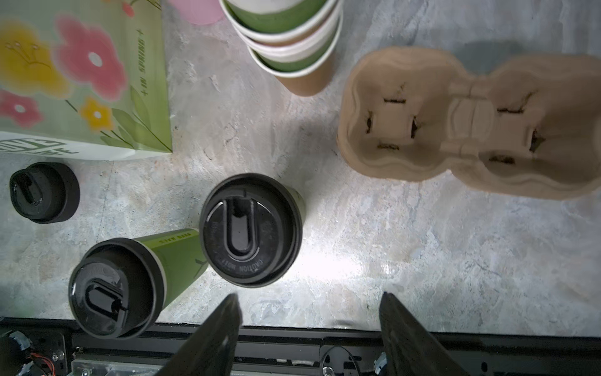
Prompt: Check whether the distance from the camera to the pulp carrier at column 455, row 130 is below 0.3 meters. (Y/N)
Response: Y.

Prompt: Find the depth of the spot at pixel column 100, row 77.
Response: 0.214 meters.

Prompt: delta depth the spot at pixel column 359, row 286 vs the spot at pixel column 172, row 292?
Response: 0.056 meters.

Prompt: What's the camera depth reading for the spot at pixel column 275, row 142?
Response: 0.282 meters.

